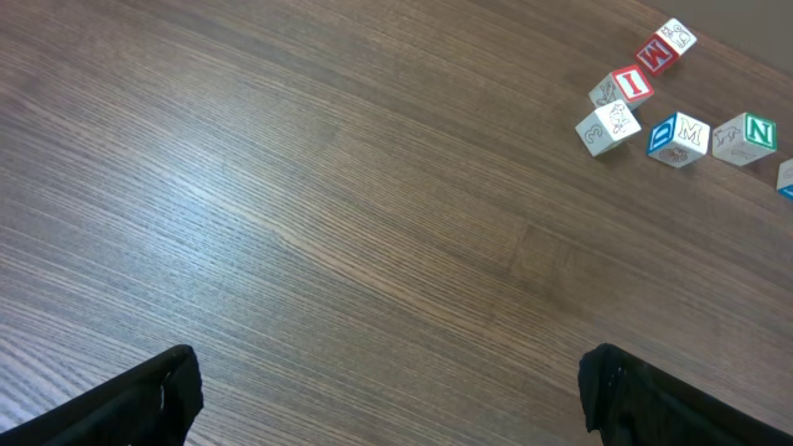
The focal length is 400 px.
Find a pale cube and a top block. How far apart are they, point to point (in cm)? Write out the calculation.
Pale cube: pixel (610, 125), depth ≈ 31.3 cm
Top block: pixel (673, 39), depth ≈ 35.0 cm
Offset in the image plane ≈ 11.5 cm
Depth offset = 35.0 − 31.3 = 3.7 cm
Total distance = √(offset in the image plane² + depth offset²) = √(11.5² + 3.7²) = 12.1 cm
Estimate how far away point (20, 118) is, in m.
0.269
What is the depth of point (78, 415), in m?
0.063
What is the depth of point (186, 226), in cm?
26.6
